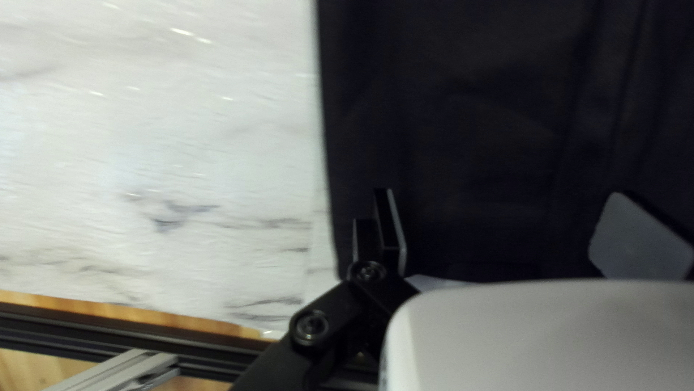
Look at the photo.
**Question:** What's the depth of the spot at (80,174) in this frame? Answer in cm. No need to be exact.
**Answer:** 19cm

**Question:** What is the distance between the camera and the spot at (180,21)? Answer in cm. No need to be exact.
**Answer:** 15cm

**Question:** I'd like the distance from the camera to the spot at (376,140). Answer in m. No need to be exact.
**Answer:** 0.16m

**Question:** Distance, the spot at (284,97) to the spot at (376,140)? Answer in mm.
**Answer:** 44mm

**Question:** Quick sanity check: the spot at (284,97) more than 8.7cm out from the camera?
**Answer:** yes

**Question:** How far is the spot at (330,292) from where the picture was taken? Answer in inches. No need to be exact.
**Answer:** 4in

